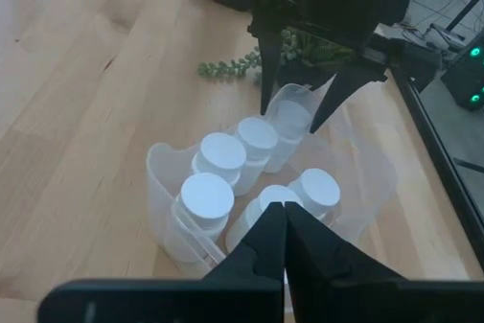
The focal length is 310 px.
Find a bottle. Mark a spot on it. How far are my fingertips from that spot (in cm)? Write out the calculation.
Where the fingertips would meet: at (280, 225), depth ≈ 10.9 cm
Bottle: at (255, 134), depth ≈ 26.2 cm
Ahead = object depth − fingertip depth = 26.2 − 10.9 = 15.3 cm
Right of the fingertips ≈ -0.6 cm
Down from the fingertips ≈ -5.0 cm
Distance = √(ahead² + right² + down²) = √(15.3² + (-0.6)² + (-5.0)²) = 16.1 cm
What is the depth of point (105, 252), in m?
0.23
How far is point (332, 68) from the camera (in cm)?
40.0
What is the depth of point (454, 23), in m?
3.69
